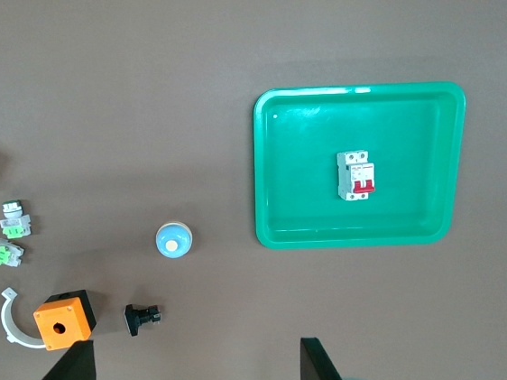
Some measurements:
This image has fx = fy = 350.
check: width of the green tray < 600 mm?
Yes

